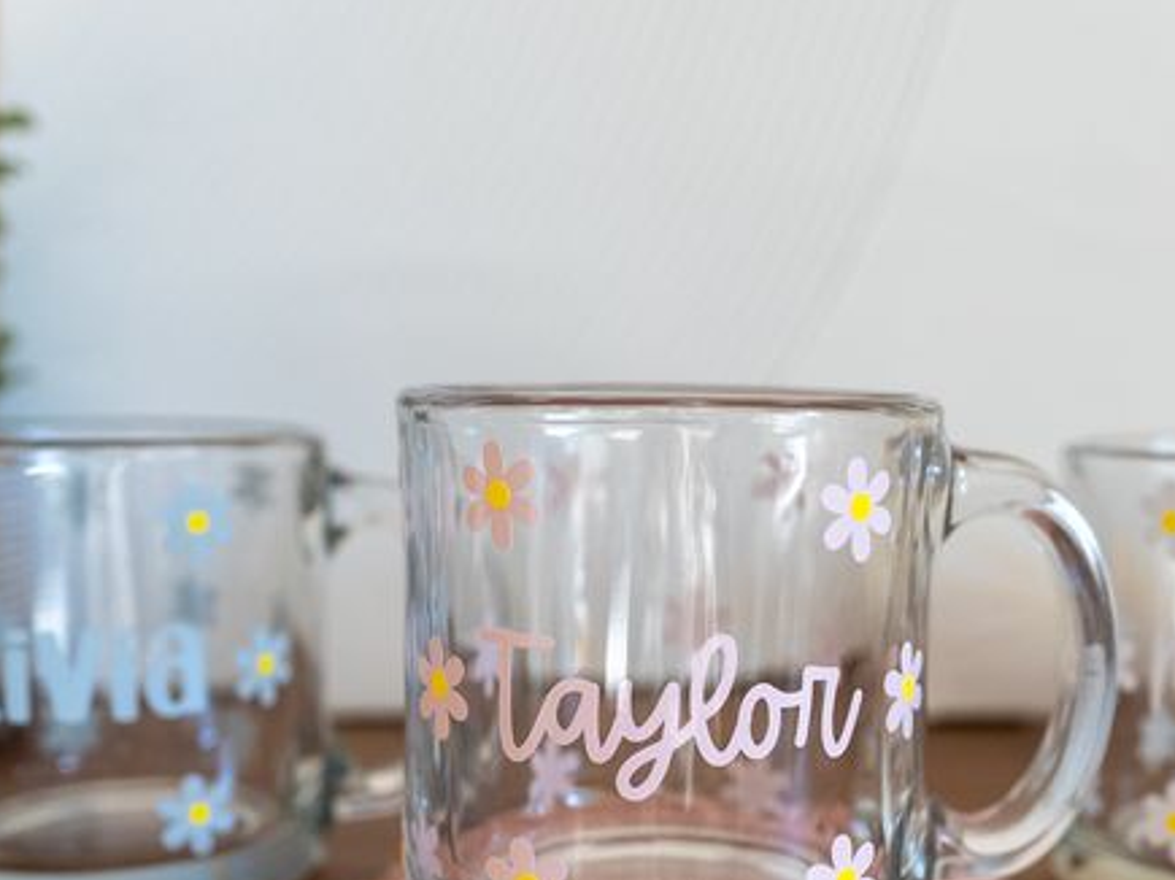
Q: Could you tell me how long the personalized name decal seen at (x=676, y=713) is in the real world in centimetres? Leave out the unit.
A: 6.5
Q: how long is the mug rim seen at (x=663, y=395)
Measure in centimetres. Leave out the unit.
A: 8.5
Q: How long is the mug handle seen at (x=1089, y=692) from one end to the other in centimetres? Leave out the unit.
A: 6.6
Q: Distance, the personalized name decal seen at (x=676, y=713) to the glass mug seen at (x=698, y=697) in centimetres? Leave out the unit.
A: 0.4
